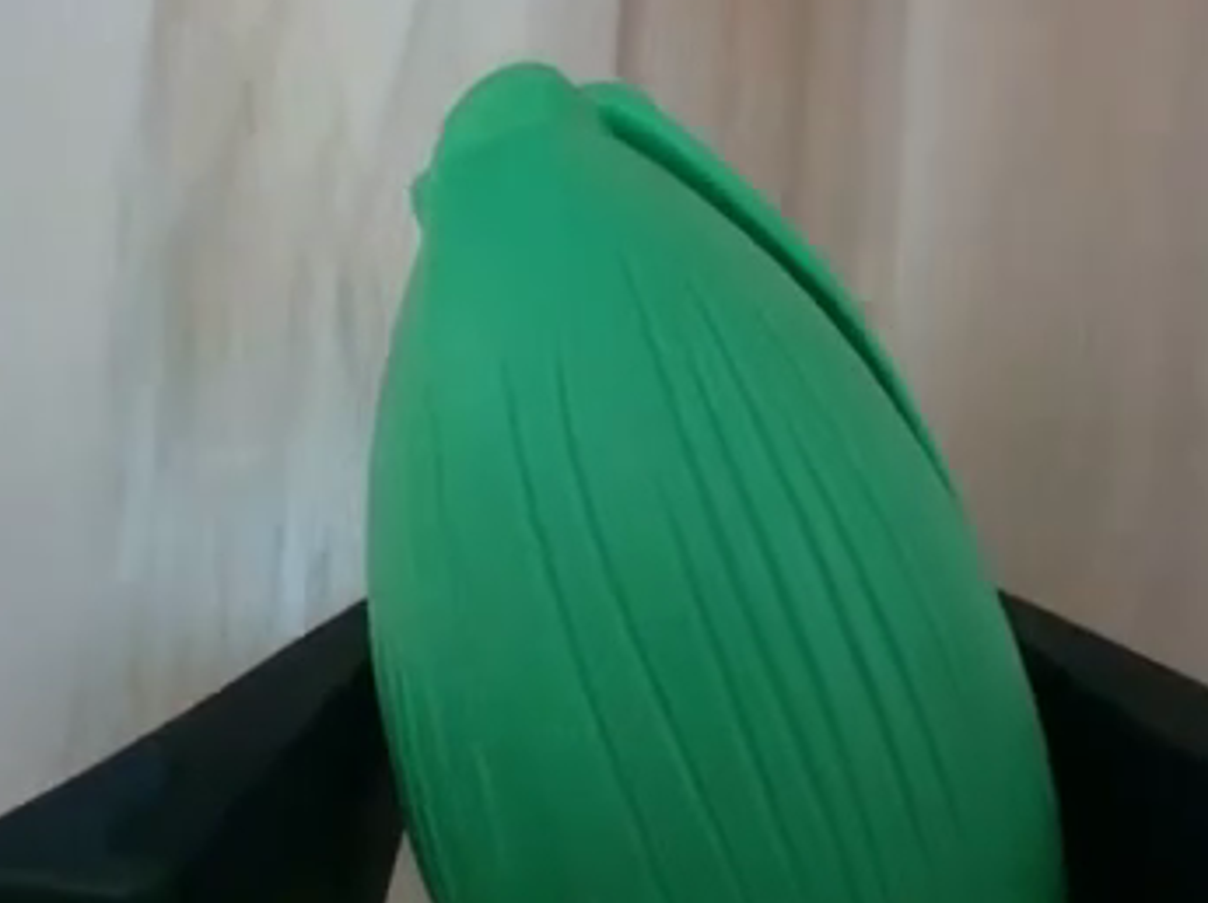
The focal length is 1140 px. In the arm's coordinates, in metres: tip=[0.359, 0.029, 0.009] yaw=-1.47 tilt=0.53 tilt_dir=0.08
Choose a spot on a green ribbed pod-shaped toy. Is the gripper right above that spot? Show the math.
Green ribbed pod-shaped toy: pixel (709, 694)
Going straight down, the gripper lands at: (671, 637)
Error right in the picture ≈ -0.001 m
Error up in the picture ≈ -0.004 m
Picture right, in the arm's axes = (cos(yaw), sin(yaw)) = (cos(-1.47), sin(-1.47)) = (0.101, -0.995)
Picture up, in the arm's axes = (-sin(yaw), cos(yaw)) = (0.995, 0.101)
Move = error right * picture right + error up * picture up = -0.001 * (0.101, -0.995) + (-0.004) * (0.995, 0.101) = (-0.004, 0.001) m
Target = tip + move = (0.359, 0.029) + (-0.004, 0.001) = (0.355, 0.030) m
Distance to move = sqrt((-0.004)^2 + 0.001^2) = 0.004 m
Lined up (within 0.02 m)? 0.004 < 0.02, so yes
